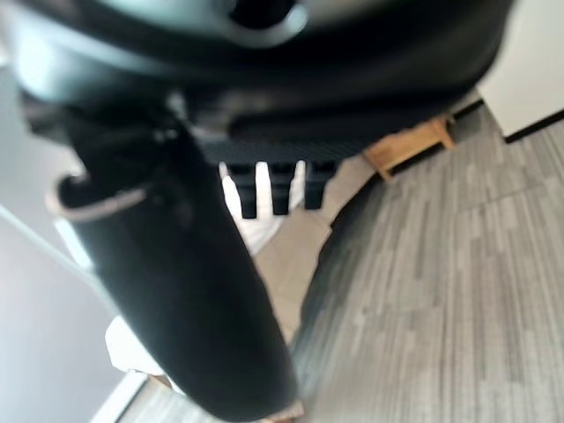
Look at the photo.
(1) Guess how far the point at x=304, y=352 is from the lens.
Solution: approximately 100.1 cm
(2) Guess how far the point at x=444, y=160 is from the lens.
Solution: approximately 130.3 cm
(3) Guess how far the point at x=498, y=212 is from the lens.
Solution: approximately 83.6 cm
